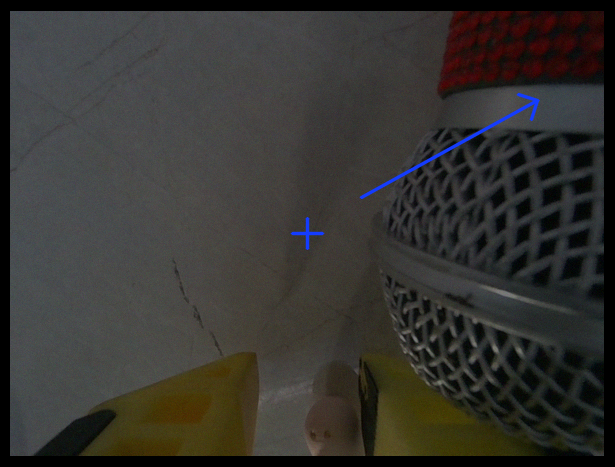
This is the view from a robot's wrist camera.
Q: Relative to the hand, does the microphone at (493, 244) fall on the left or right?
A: right
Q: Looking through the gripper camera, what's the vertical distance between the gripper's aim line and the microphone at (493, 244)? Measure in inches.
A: up by 2.0 inches
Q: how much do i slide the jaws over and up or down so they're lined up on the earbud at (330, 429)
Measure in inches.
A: right by 0.2 inches, then down by 0.4 inches
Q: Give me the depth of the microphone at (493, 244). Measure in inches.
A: 1.8 inches
